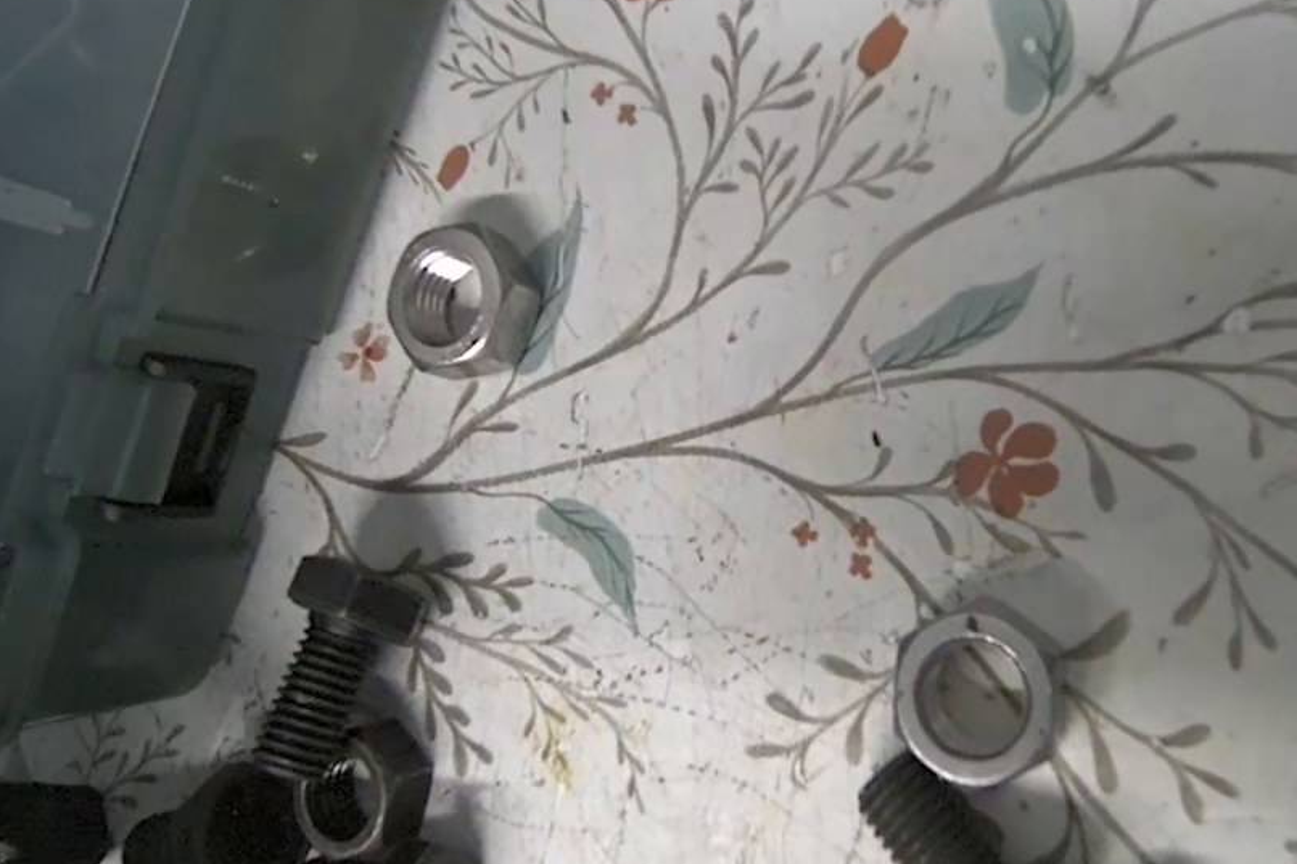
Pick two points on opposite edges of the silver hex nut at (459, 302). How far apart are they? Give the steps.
Physical size ≈ 2.8 cm
Edges: (389, 279), (533, 327)
Size in pixels = √((533 − 389)² + (327 − 279)²) = 152 px
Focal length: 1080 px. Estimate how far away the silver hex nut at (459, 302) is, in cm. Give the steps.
Distance from the camera = focal length × physical size ÷ size in pixels = 1080 × 2.8 ÷ 152 = 19.9 cm
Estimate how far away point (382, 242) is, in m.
0.21
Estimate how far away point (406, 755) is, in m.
0.20
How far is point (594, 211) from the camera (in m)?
0.20
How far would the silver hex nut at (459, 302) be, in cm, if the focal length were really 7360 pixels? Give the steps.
Distance from the camera = focal length × physical size ÷ size in pixels = 7360 × 2.8 ÷ 152 = 135.6 cm
